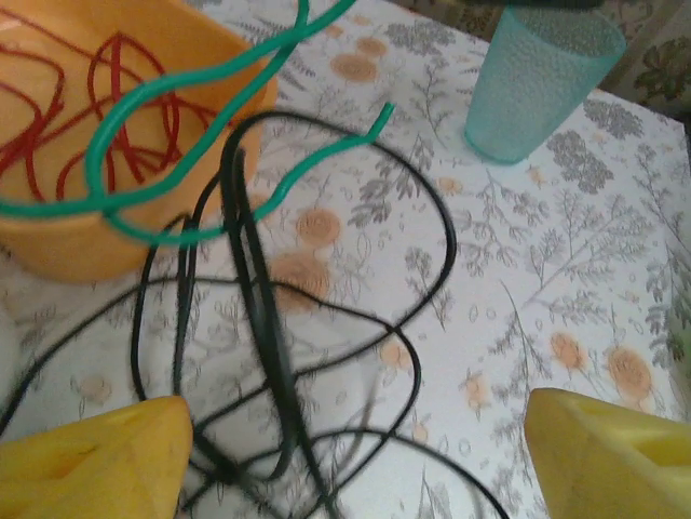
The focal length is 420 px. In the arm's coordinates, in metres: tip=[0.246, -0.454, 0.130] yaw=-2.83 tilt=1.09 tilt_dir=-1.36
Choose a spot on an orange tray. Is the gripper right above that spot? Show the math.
Orange tray: pixel (72, 54)
Spot straight below the gripper: (310, 487)
Offset right in the picture ~ -0.184 m
Offset up in the picture ~ 0.264 m
Picture right, in the arm's axes = (cos(yaw), sin(yaw)) = (cos(-2.83), sin(-2.83)) = (-0.952, -0.307)
Picture up, in the arm's axes = (-sin(yaw), cos(yaw)) = (0.307, -0.952)
Move = offset right * picture right + offset up * picture up = -0.184 * (-0.952, -0.307) + 0.264 * (0.307, -0.952) = (0.256, -0.195) m
Goal = tip + move = (0.246, -0.454) + (0.256, -0.195) = (0.502, -0.649) m
Distance to move = sqrt(0.256**2 + (-0.195)**2) = 0.322 m
Lined up (within 0.02 m)? 0.322 >= 0.02, so no
